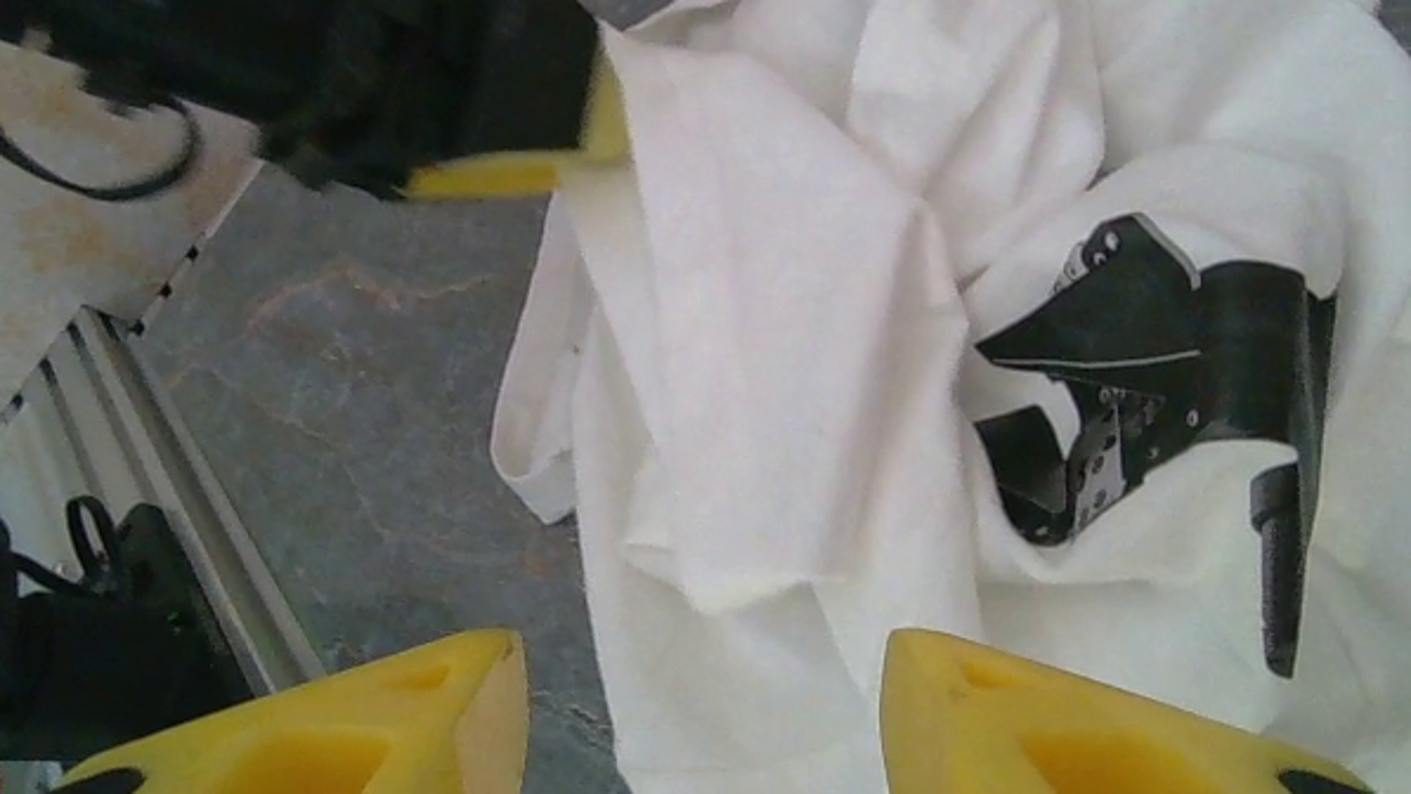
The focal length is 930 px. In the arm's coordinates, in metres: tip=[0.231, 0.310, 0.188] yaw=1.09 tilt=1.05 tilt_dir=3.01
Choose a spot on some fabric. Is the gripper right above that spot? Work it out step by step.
Fabric: at (989, 43)
Where the gripper would land: (1072, 759)
Offset right in the image ~ 0.026 m, after correcting for the viewing angle (in raw pixels, the point is left of the landing spot)
Offset up in the image ~ 0.149 m
Image right, in the arm's axes = (cos(yaw), sin(yaw)) = (cos(1.09), sin(1.09)) = (0.462, 0.887)
Image up, in the arm's axes = (-sin(yaw), cos(yaw)) = (-0.887, 0.462)
Move = offset right * image right + offset up * image up = 0.026 * (0.462, 0.887) + 0.149 * (-0.887, 0.462) = (-0.120, 0.092) m
Target = tip + move = (0.231, 0.310) + (-0.120, 0.092) = (0.111, 0.402) m
Length of the move = sqrt((-0.120)**2 + 0.092**2) = 0.151 m
Lined up (within 0.02 m)? 0.151 >= 0.02, so no
